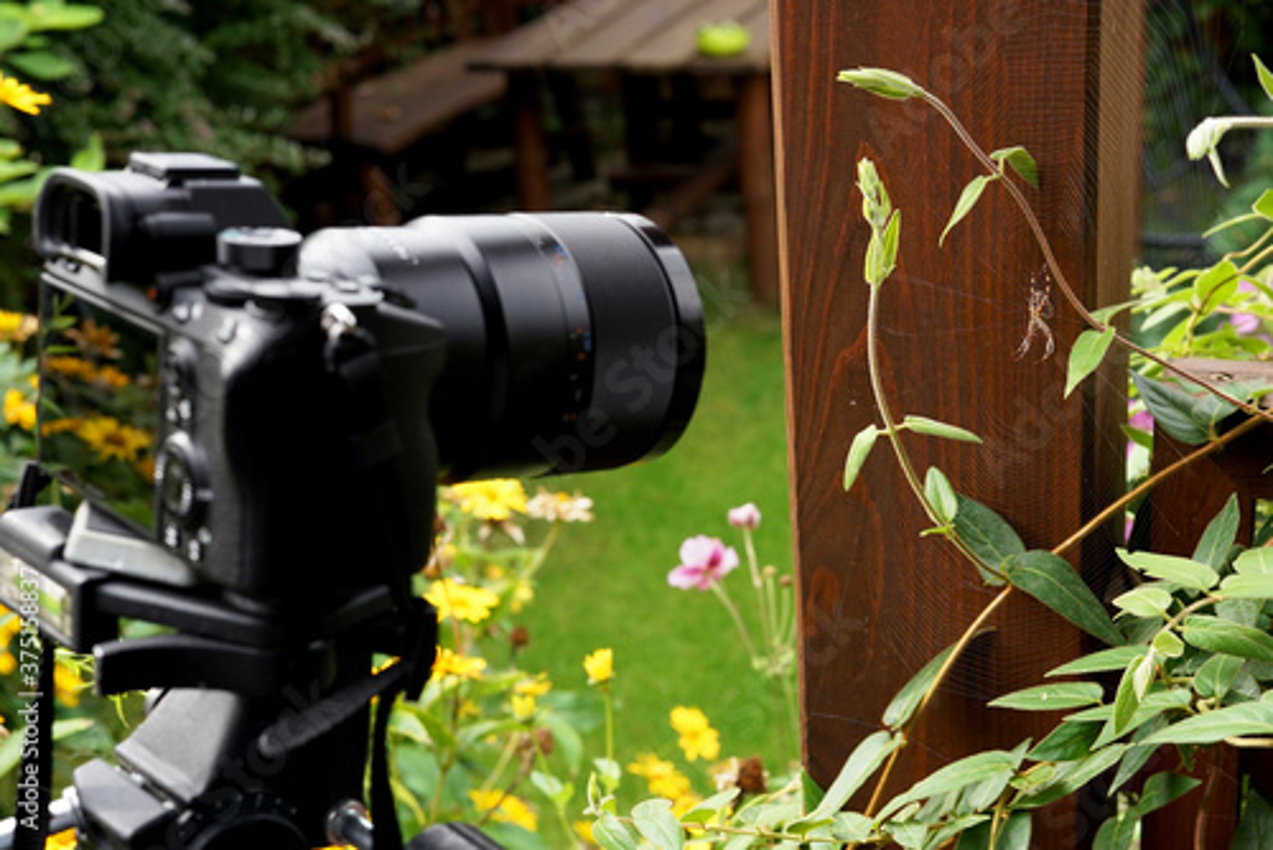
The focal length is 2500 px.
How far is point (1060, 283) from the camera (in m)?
0.674
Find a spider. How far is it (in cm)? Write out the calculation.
Position in the image: (1040, 316)
Edge pixels: (1040, 360), (1045, 268)
Apparent size = √((1045 - 1040)² + (360 - 268)²) = 92 px
Real size ≈ 2.6 cm
Distance = focal length · real size / apparent size = 2500 · 2.6 / 92 = 70.7 cm
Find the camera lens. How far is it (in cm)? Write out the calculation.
Position in the image: (541, 332)
Edge pixels: (306, 240), (693, 398)
Apparent size = √((693 - 306)² + (398 - 240)²) = 418 px
Real size ≈ 11.7 cm
Distance = focal length · real size / apparent size = 2500 · 11.7 / 418 = 70.0 cm
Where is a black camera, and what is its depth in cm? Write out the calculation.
Position in the image: (337, 365)
Edge pixels: (42, 370), (703, 355)
Apparent size = √((703 - 42)² + (370 - 355)²) = 661 px
Real size ≈ 17.1 cm
Distance = focal length · real size / apparent size = 2500 · 17.1 / 661 = 64.7 cm
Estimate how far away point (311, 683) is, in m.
0.643
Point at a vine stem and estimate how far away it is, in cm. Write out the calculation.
Position in the image: (897, 431)
Edge pixels: (872, 286), (999, 576)
Apparent size = √((999 - 872)² + (576 - 286)²) = 317 px
Real size ≈ 8.6 cm
Distance = focal length · real size / apparent size = 2500 · 8.6 / 317 = 67.8 cm
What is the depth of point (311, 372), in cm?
61.3
